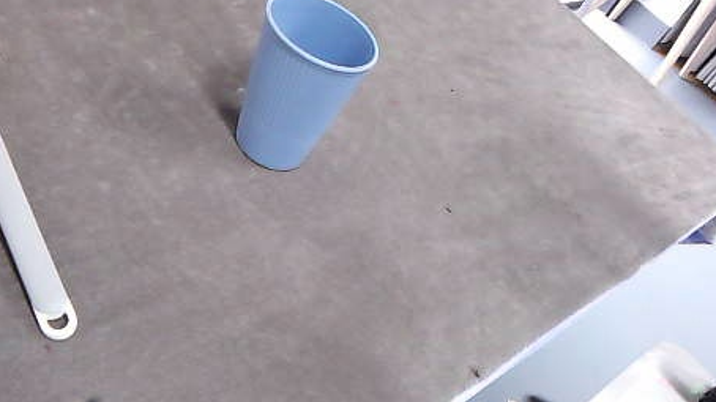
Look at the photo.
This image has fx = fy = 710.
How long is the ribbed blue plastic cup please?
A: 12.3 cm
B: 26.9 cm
A
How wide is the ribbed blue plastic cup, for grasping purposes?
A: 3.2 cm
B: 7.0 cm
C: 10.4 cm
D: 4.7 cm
B
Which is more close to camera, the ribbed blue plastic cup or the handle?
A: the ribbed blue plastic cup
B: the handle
B
